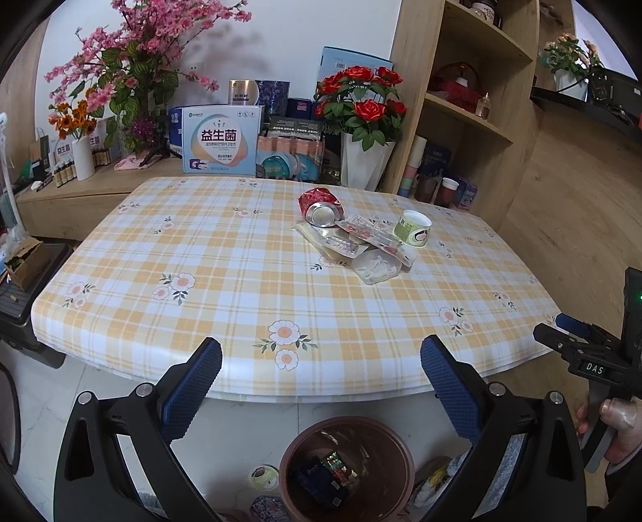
Are the camera and the spot at 367,128 separated by more than 40 centimeters? -> Yes.
How much greater is the camera distance to the spot at 192,247 than to the spot at 145,349, in cm? A rough figure will do. -> 16 centimeters.
Give the depth of the spot at 352,419 relative to the camera. In cm, please. A rough figure will do. -> 42 centimeters.
Estimate how far from the lens the spot at 431,342 is. In cm, please. A rough figure will do. -> 10 centimeters.
Of the spot at 394,319 and the spot at 335,376, is the latter farther from the camera? -> No.
